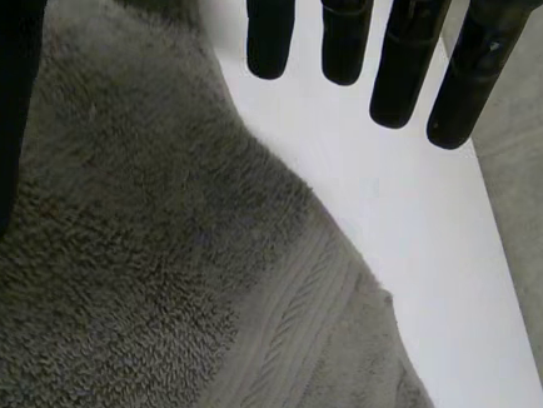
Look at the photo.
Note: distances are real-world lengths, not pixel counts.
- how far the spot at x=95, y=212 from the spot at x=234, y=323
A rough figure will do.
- 3 in
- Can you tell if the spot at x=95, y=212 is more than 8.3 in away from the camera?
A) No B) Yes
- A
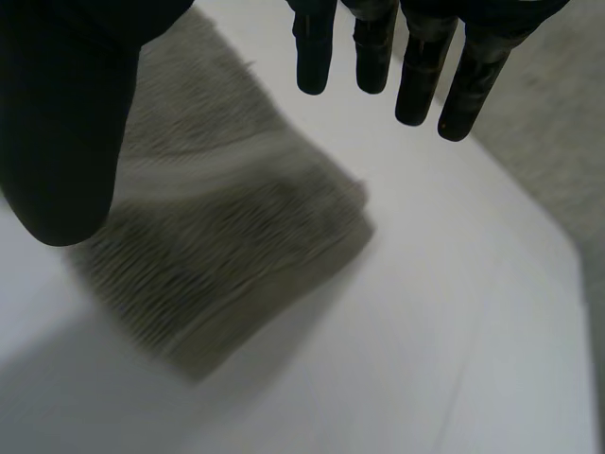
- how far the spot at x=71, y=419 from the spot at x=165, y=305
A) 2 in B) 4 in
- A
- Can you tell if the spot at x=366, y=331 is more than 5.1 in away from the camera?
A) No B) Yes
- B
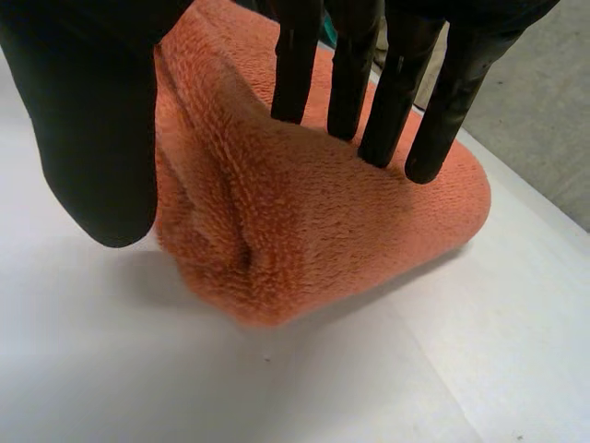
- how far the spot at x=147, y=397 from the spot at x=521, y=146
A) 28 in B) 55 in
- A
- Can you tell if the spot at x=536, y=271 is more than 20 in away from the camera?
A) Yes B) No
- B
